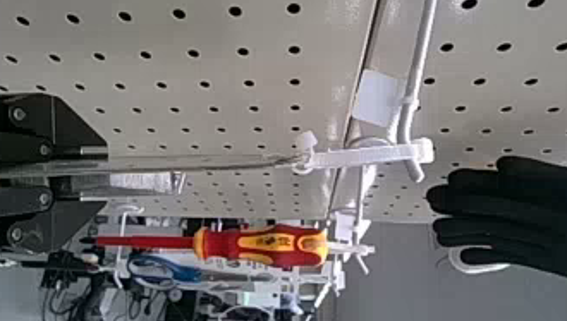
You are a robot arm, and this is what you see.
**Question:** How far off is the surface at 426,217 from whoever took this picture?
[1] 159.4 centimetres
[2] 106.5 centimetres
[3] 71.2 centimetres
[4] 47.6 centimetres
**Answer:** [4] 47.6 centimetres

**Question:** camera to the surface at 414,127 distance pls
[1] 7.0 centimetres
[2] 28.6 centimetres
[3] 14.2 centimetres
[4] 57.6 centimetres
**Answer:** [2] 28.6 centimetres

**Question:** What's the z-distance of the surface at 473,186 from the camera?
[1] 8.7 centimetres
[2] 15.0 centimetres
[3] 25.8 centimetres
[4] 44.5 centimetres
**Answer:** [3] 25.8 centimetres

**Question:** In this picture, how far from the camera is the surface at 268,12?
[1] 18.9 centimetres
[2] 11.2 centimetres
**Answer:** [1] 18.9 centimetres

**Question:** Distance of the surface at 284,16 from the lens?
[1] 9.2 centimetres
[2] 19.2 centimetres
**Answer:** [2] 19.2 centimetres

